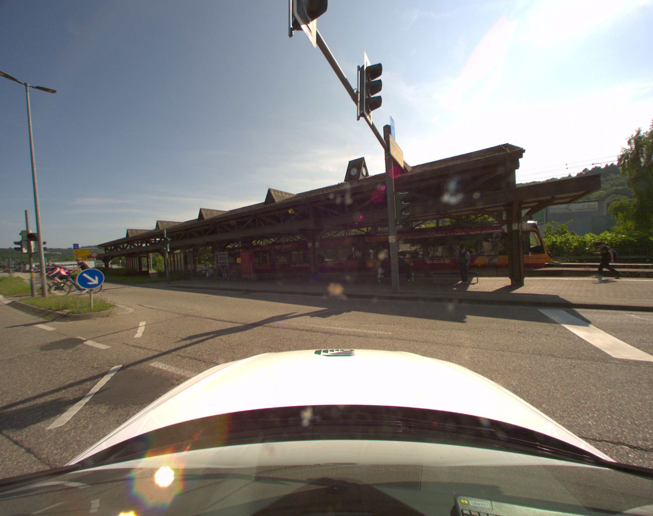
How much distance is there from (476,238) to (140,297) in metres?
20.2

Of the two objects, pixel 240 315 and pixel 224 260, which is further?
pixel 224 260

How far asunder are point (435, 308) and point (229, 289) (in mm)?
9682

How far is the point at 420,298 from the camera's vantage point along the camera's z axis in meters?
7.94

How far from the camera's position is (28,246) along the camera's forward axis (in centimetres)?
1223

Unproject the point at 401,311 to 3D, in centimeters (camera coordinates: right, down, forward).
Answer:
(190, 147, 659)

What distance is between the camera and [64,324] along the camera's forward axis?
21.5 feet

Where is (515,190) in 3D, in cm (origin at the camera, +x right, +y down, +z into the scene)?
(625, -221, 829)

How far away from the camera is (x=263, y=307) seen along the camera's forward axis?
7777 mm

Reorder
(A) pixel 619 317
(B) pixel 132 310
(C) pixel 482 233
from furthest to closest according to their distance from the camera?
(C) pixel 482 233
(B) pixel 132 310
(A) pixel 619 317

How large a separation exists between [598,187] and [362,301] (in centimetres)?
775

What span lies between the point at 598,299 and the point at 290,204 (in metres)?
13.6

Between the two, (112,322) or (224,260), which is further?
(224,260)

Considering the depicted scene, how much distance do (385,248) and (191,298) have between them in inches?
663

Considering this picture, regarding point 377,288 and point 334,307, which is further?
point 377,288

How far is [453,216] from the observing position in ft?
39.3

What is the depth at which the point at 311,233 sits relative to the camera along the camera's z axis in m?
14.9

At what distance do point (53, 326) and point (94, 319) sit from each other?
32.4 inches

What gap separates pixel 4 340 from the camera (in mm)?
5200

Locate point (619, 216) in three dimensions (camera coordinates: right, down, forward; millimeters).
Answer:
(28017, -3830, 23704)

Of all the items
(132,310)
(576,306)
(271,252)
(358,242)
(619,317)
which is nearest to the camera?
(619,317)

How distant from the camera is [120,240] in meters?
37.6

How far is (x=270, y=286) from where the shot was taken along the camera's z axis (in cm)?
1298
